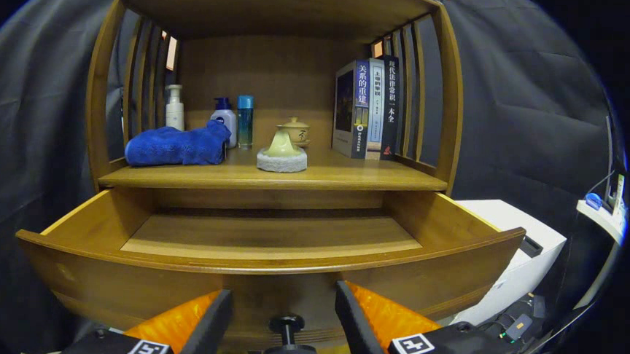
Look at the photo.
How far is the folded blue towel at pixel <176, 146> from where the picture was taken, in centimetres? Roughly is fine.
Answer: 33cm
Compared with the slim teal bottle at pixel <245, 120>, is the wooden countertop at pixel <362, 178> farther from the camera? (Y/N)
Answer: N
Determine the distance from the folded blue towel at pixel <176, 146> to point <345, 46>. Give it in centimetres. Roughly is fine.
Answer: 58cm
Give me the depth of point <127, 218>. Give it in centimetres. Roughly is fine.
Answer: 31cm
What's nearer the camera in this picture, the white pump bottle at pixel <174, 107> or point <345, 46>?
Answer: The white pump bottle at pixel <174, 107>
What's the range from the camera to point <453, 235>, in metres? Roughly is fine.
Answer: 0.30m
